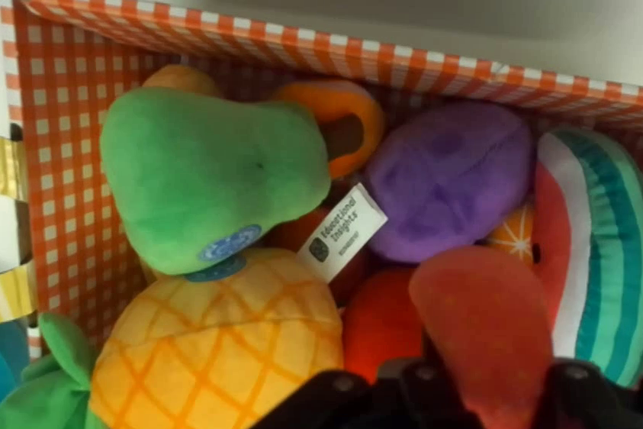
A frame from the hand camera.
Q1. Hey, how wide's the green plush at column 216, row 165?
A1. I'd say 3.1 inches.

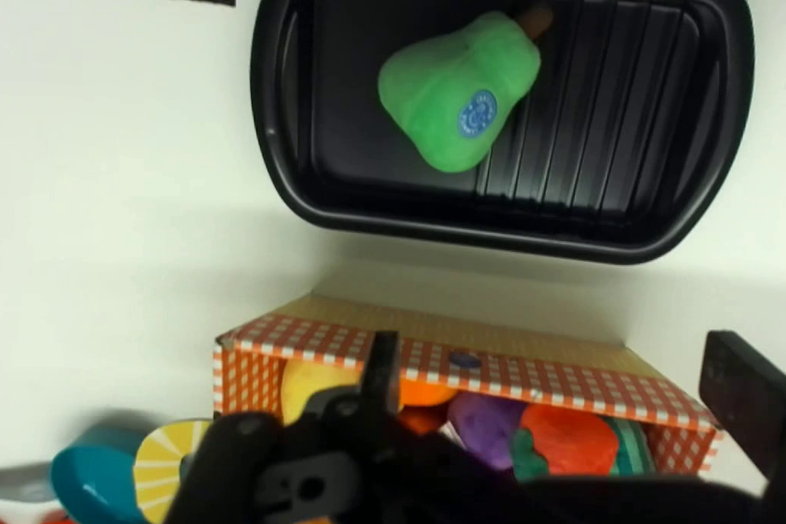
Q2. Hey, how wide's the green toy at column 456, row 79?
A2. I'd say 2.1 inches.

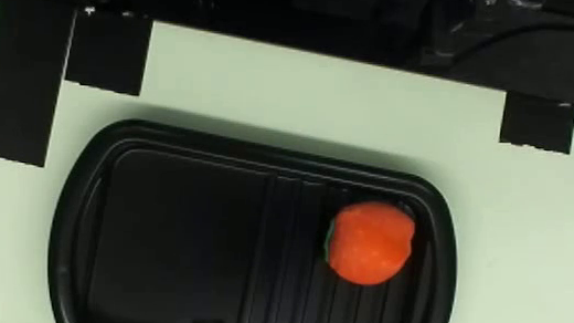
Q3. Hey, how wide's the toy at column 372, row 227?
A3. I'd say 2.0 inches.

